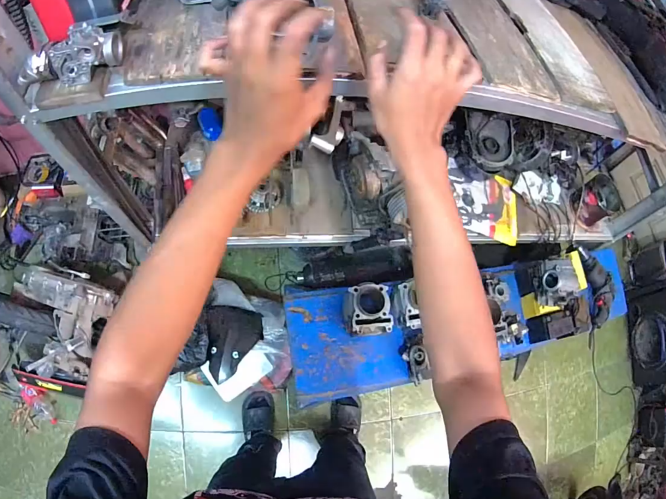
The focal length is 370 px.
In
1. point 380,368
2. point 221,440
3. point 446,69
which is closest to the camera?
point 446,69

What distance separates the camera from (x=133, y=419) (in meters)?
0.250

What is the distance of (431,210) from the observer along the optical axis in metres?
0.360

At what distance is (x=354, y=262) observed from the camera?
134.3cm

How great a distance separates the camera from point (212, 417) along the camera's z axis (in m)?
1.249

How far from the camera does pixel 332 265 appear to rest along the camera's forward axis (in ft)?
4.444

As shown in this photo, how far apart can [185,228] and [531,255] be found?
1.516m

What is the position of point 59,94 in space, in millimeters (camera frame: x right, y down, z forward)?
(-327, -200, 336)

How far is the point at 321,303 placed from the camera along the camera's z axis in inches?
36.46

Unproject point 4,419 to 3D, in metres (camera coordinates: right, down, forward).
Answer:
(-1.416, 0.762, 1.017)

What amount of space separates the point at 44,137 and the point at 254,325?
903mm

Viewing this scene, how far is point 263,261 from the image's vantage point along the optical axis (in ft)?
4.678

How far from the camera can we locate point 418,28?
29.7cm

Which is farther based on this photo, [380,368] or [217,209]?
[380,368]

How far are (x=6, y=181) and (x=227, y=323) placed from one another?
131.9cm

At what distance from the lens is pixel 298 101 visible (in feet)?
0.949

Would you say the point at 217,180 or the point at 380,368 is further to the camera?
the point at 380,368

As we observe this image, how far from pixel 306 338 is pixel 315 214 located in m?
0.331

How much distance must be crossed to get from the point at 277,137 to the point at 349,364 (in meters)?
0.704

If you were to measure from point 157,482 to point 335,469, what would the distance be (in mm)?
882

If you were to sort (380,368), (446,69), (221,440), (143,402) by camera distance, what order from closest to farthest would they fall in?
(143,402) → (446,69) → (380,368) → (221,440)

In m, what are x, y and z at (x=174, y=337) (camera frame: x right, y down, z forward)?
(-0.143, 0.081, 0.308)
